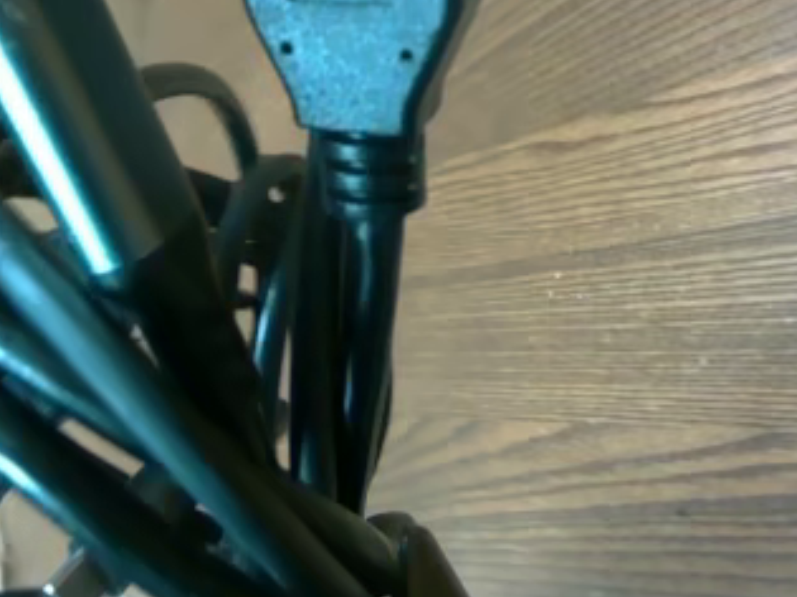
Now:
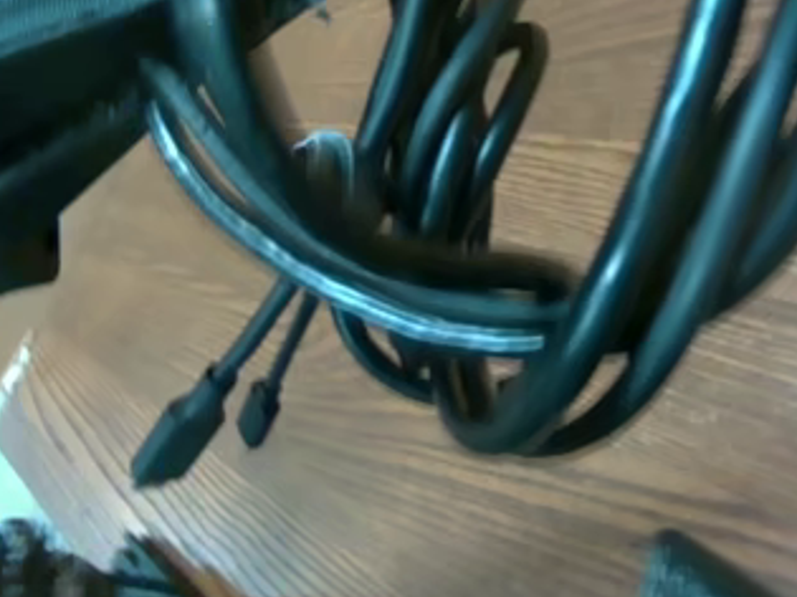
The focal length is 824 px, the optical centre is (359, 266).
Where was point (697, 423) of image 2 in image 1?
[692, 373]
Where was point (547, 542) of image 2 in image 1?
[604, 540]
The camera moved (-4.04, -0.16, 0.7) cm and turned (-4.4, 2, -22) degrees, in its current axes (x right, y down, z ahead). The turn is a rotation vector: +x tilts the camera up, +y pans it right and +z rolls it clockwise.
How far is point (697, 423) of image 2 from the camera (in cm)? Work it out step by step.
Match in image 1: (692, 373)
Lens distortion: small
Corrected for the turn = (692, 373) rotated by (4.4, -2, 22) degrees = (605, 418)
Shift in x = 605 - 697 = -92 px
Pixels from centre = 605 - 359 = 246 px
Depth = (focal length · move right - pixels from centre · move ahead) / shift = (824 · (-4.04) - 246 · 0.7) / (-92) = (-3328.96 - 172.2) / (-92) = -3501.16 / (-92) = 38.1 cm
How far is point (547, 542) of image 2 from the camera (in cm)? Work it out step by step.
Match in image 1: (604, 540)
Lens distortion: small
Corrected for the turn = (604, 540) rotated by (4.4, -2, 22) degrees = (464, 534)
Shift in x = 464 - 547 = -83 px
Pixels from centre = 464 - 359 = 105 px
Depth = (focal length · move right - pixels from centre · move ahead) / shift = (824 · (-4.04) - 105 · 0.7) / (-83) = (-3328.96 - 73.5) / (-83) = -3402.46 / (-83) = 41.0 cm
